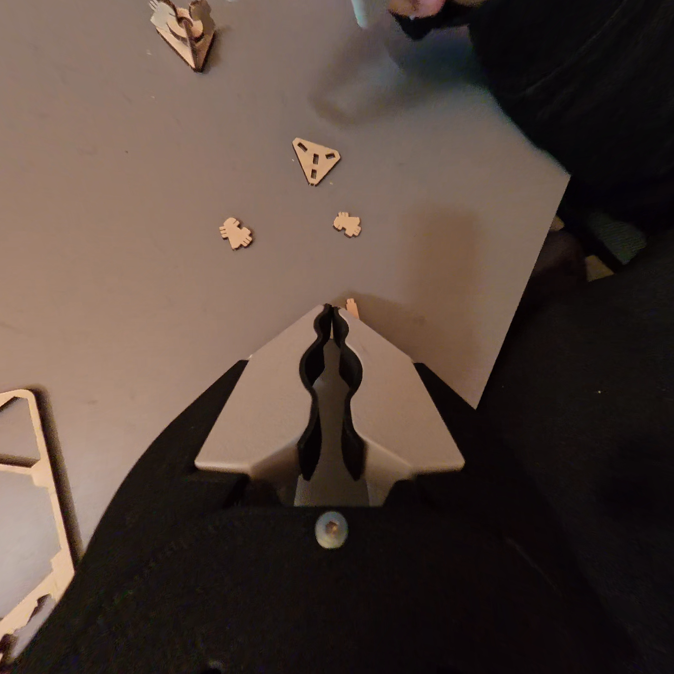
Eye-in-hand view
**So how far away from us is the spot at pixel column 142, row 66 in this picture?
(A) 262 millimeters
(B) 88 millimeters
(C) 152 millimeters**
C

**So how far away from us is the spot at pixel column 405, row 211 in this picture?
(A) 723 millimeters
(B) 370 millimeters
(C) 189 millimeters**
C

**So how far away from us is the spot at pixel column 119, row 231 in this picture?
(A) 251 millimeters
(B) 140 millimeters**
B

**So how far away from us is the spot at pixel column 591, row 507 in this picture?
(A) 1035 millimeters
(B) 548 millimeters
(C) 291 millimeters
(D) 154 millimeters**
D

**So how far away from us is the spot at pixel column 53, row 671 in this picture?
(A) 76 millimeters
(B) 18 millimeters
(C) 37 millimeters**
C

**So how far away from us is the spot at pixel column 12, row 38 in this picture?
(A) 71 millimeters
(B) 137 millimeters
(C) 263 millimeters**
B

